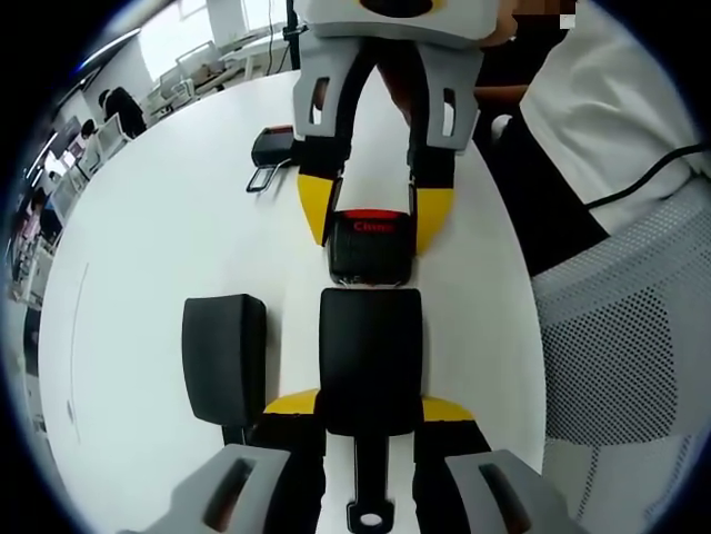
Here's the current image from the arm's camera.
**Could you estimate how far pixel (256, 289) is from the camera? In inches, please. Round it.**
6

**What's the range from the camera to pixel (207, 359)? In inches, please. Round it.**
4

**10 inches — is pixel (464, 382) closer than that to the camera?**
yes

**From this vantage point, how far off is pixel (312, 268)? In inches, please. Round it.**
6

